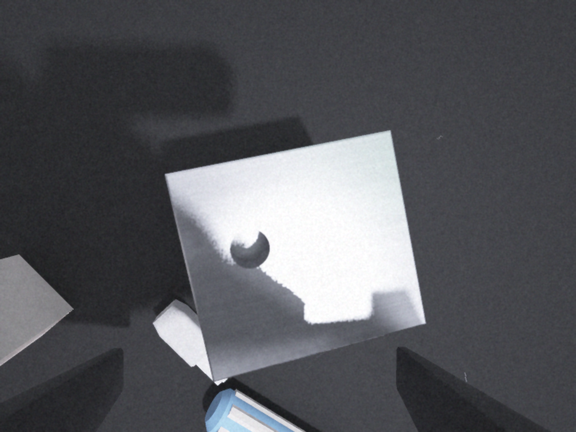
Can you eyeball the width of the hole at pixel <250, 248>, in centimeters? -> 1.1 cm
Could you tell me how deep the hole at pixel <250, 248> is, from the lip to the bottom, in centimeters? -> 1.4 cm
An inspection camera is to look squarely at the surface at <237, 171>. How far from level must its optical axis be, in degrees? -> 90 degrees
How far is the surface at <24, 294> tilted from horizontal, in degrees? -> 90 degrees
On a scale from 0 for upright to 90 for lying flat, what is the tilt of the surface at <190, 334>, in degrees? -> 90 degrees
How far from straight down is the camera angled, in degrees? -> 9 degrees
